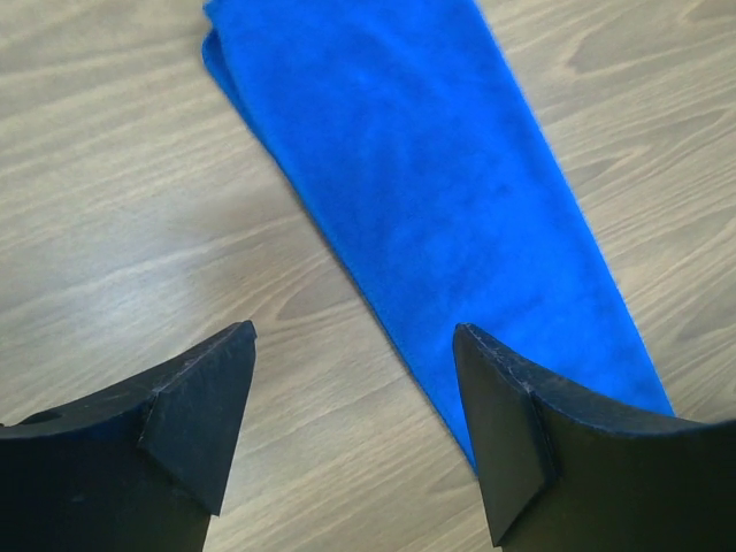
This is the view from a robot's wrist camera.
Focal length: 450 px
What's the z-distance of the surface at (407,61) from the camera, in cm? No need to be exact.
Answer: Roughly 26cm
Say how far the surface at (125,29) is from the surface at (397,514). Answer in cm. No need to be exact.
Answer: Roughly 31cm
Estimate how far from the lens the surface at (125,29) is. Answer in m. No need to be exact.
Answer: Roughly 0.22m
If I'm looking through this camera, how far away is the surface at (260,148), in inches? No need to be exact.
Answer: Roughly 10in
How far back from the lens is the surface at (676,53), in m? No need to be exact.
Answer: Roughly 0.31m
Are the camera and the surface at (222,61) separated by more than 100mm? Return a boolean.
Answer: True
